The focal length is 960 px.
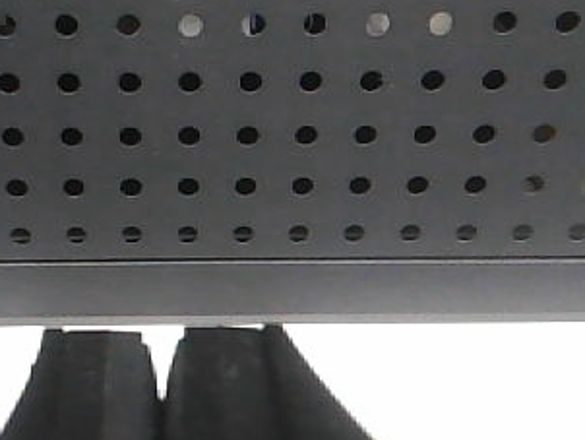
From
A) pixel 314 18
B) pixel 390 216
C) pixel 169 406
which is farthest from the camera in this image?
pixel 390 216

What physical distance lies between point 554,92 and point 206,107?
9.4 centimetres

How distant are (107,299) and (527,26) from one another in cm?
14.1

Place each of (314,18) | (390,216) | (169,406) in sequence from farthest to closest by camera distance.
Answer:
(390,216)
(314,18)
(169,406)

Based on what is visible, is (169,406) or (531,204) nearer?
(169,406)

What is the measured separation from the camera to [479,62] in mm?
262

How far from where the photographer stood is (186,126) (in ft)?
0.853

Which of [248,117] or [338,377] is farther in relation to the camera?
[338,377]

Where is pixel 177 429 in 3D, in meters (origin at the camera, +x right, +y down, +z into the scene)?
(-0.011, 0.019, 0.091)

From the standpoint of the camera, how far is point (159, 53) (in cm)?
24.8

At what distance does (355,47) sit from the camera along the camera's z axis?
255 mm

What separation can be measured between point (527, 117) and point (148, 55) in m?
0.105

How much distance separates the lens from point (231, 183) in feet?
0.890

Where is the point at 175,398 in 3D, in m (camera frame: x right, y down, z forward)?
(-0.012, 0.017, 0.095)

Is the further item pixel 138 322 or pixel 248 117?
pixel 138 322

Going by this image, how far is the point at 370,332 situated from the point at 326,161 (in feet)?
0.186

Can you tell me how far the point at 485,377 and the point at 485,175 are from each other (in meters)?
0.058

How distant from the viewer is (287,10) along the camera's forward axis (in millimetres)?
247

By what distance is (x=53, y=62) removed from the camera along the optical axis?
24.7 cm

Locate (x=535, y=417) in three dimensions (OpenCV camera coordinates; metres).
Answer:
(0.068, 0.055, 0.292)

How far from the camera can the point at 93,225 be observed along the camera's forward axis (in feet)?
0.894

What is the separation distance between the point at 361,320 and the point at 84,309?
8.3cm

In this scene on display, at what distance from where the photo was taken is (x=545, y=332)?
30.0cm
